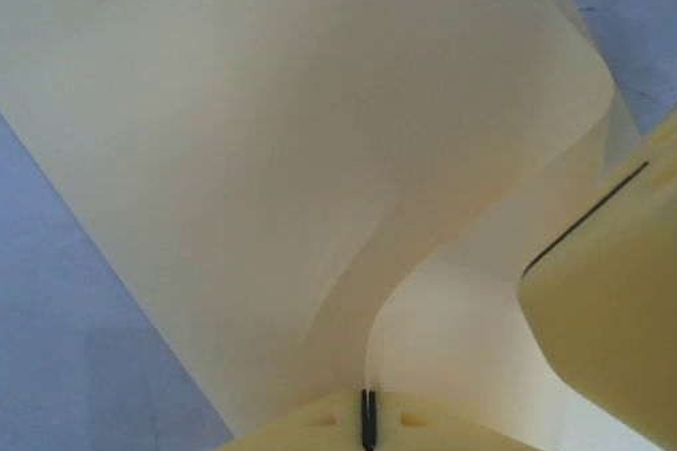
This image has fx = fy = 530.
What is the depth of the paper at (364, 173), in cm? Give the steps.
Real span ~ 9.9 cm
Opposite edges: (46, 173), (601, 173)
Span in the image = 601 - 46 = 555 px
Depth = focal length * real span / span in the image = 530 * 9.9 / 555 = 9.5 cm
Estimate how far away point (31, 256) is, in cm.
8.1
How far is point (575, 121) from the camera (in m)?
0.101
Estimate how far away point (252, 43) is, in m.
0.087
